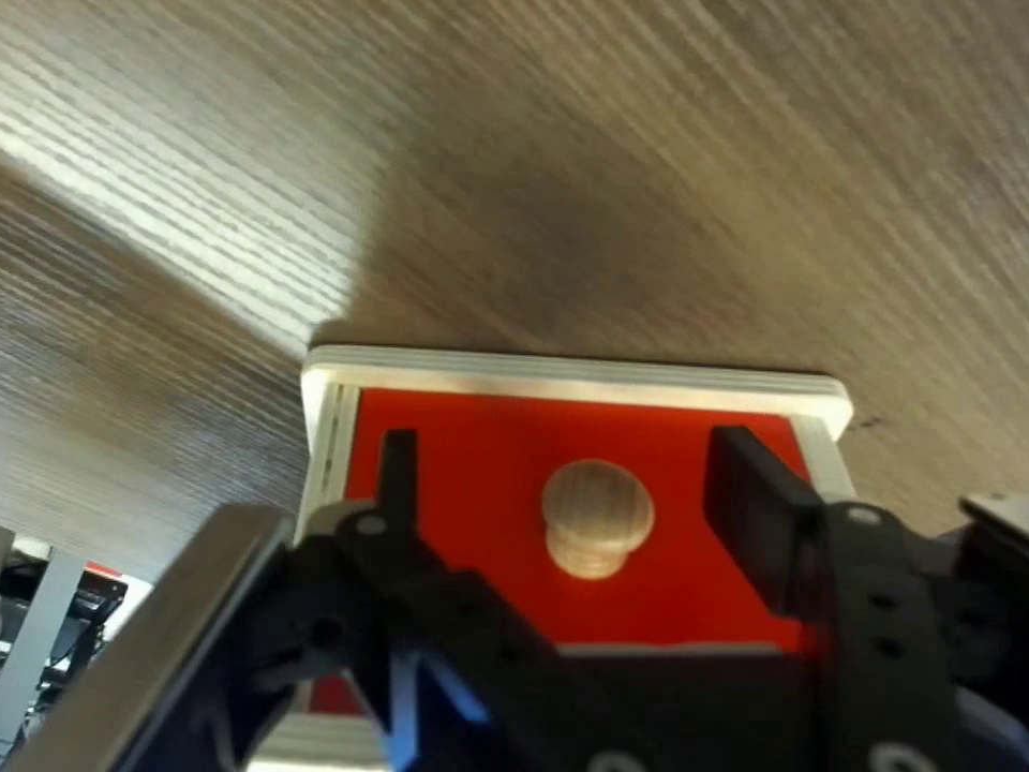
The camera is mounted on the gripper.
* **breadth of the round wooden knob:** 2.4 cm
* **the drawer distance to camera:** 20.0 cm
